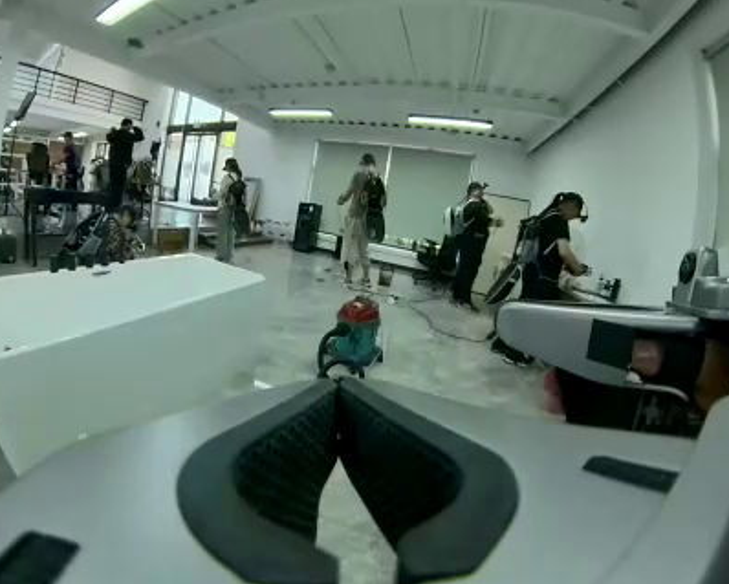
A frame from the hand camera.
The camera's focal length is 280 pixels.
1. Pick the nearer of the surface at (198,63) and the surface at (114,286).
Between the surface at (198,63) and the surface at (114,286), the lens is nearest to the surface at (114,286).
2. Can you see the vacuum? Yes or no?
yes
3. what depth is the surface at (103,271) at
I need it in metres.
The camera is separated from the surface at (103,271) by 1.15 metres.
